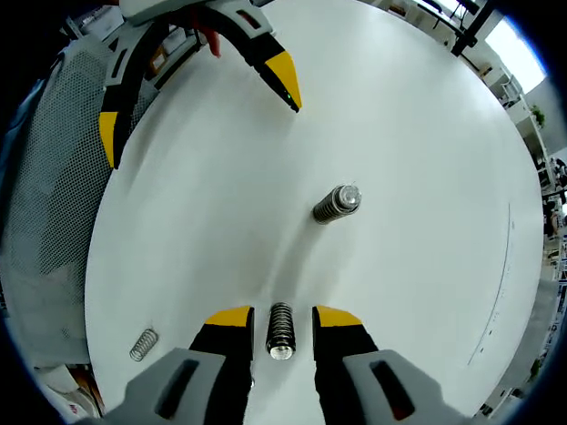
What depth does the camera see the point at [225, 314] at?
8.8 cm
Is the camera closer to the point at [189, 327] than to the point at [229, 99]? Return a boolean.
True
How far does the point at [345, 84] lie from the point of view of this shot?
16.6 cm
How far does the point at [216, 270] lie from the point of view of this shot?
13.5 cm
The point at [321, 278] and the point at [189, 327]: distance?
11.8 cm
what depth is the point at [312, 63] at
17.1 cm
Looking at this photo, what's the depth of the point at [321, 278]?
13.7 cm
